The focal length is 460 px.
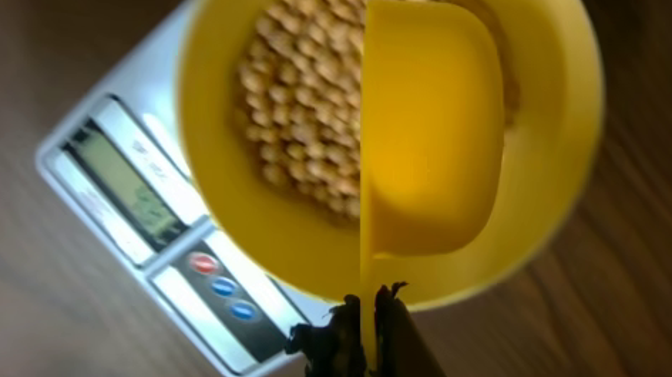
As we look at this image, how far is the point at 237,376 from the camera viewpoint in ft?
0.781

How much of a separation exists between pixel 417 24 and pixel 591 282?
181mm

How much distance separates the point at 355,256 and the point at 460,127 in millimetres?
81

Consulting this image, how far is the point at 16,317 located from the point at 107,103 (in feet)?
0.480

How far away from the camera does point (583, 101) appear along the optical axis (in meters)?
0.123

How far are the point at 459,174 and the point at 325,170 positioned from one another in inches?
3.07

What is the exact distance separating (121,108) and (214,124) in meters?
0.078

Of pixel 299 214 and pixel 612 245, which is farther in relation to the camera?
pixel 612 245

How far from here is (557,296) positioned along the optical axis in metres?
0.223

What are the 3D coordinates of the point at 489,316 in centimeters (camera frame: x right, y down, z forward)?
(7.7, 6.4, 23.0)

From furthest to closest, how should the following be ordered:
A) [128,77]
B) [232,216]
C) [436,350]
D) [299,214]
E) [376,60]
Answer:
[436,350] → [128,77] → [299,214] → [232,216] → [376,60]

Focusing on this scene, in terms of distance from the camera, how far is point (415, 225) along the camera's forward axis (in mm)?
94

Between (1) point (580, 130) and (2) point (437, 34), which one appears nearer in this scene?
(2) point (437, 34)

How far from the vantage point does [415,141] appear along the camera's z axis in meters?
0.091

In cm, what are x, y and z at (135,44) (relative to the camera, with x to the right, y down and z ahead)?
(-9.2, -6.6, 21.4)

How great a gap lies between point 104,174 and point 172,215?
0.036 meters

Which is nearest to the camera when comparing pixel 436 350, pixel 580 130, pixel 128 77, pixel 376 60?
pixel 376 60

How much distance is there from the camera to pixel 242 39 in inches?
5.75

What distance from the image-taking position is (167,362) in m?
0.259

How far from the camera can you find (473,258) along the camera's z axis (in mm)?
145

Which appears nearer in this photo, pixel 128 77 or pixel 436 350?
pixel 128 77

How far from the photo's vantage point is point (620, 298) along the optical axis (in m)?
0.219

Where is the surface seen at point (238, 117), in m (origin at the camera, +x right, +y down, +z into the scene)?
(-0.032, -0.024, 0.154)
